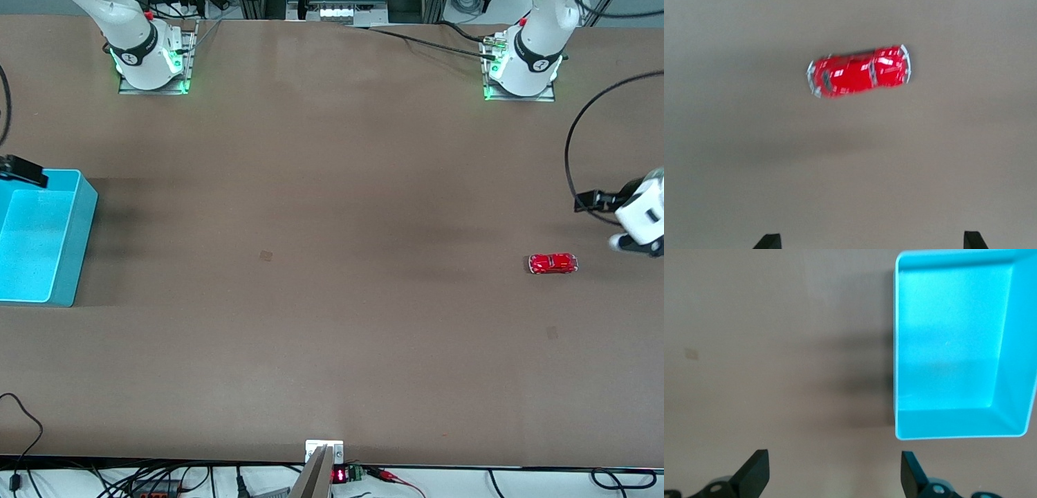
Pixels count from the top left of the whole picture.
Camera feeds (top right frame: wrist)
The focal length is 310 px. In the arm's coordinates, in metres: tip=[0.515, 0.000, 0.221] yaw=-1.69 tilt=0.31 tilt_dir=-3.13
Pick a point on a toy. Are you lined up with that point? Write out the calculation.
Toy: at (858, 72)
Spot straight below the gripper: (877, 98)
Error right in the image ≈ -0.019 m
Error up in the image ≈ 0.039 m
Image right, in the arm's axes = (cos(yaw), sin(yaw)) = (cos(-1.69), sin(-1.69)) = (-0.119, -0.993)
Image up, in the arm's axes = (-sin(yaw), cos(yaw)) = (0.993, -0.119)
Move = error right * image right + error up * image up = -0.019 * (-0.119, -0.993) + 0.039 * (0.993, -0.119) = (0.041, 0.014) m
Goal = tip + move = (0.515, 0.000) + (0.041, 0.014) = (0.556, 0.014) m
Length of the move = sqrt(0.041^2 + 0.014^2) = 0.043 m
Lined up (within 0.02 m)? 0.043 >= 0.02, so no
